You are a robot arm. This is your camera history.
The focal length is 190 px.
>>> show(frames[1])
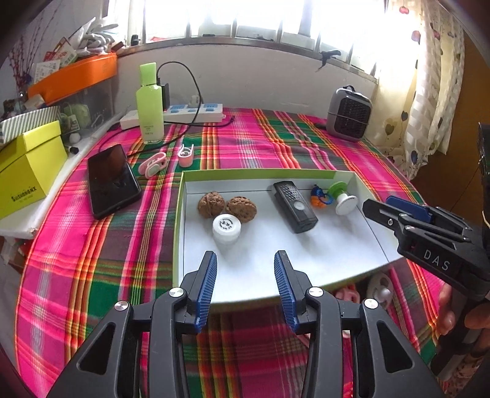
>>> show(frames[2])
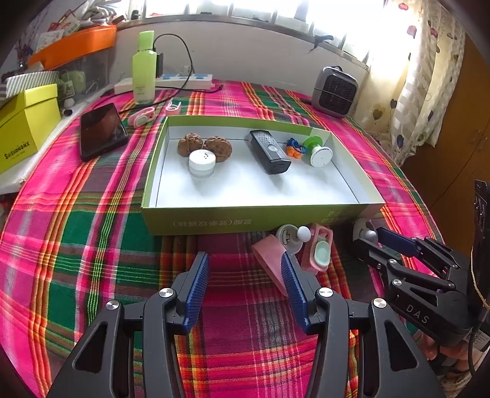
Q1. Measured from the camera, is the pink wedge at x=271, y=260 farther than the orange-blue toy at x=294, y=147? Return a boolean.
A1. false

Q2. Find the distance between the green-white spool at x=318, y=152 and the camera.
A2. 21.8cm.

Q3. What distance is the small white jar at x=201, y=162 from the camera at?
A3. 17.4cm, roughly.

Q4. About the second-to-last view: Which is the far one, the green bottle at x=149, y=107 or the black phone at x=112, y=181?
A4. The green bottle sits farther back.

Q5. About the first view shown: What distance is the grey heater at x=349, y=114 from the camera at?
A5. It's about 37.1cm away.

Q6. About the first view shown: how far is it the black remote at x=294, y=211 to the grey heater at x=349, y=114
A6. That's roughly 35.7cm.

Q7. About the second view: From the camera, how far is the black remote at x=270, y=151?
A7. 20.1cm from the camera.

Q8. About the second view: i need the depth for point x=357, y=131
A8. It's about 41.8cm away.

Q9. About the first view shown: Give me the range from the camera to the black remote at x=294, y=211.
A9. 19.3cm or so.

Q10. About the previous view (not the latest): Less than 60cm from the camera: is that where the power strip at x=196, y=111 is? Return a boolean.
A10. true

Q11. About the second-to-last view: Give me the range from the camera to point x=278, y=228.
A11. 20.3cm or so.

